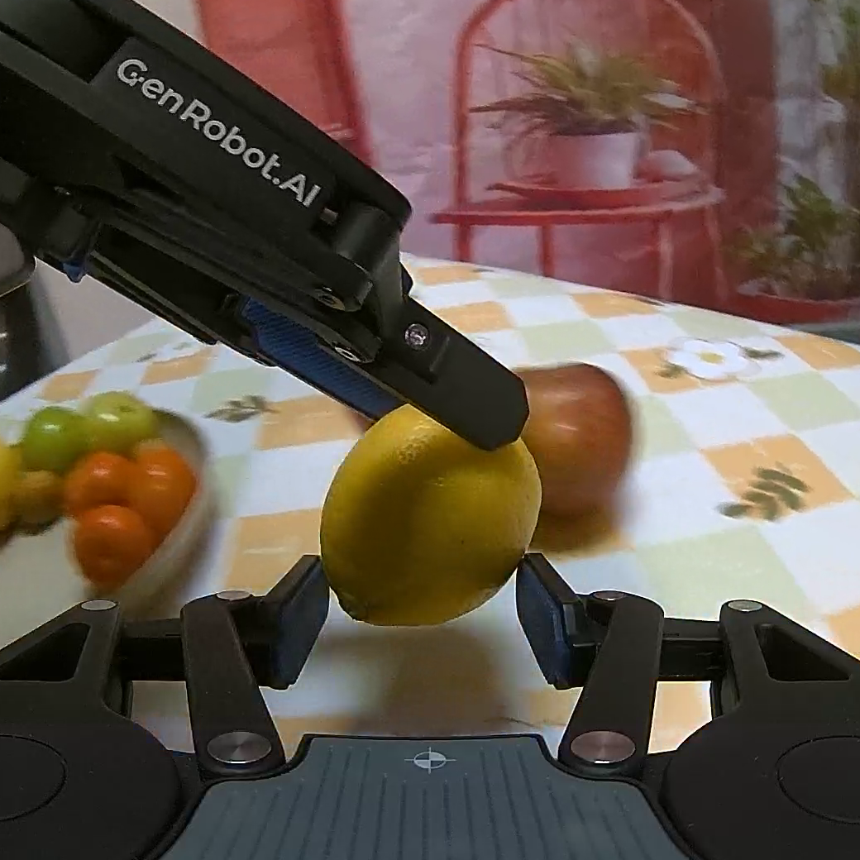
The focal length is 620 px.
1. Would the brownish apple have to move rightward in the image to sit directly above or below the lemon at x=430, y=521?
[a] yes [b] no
b
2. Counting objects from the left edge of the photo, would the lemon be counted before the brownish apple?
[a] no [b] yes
b
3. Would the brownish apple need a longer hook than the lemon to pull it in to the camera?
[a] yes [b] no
a
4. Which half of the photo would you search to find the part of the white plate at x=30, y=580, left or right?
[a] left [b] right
a
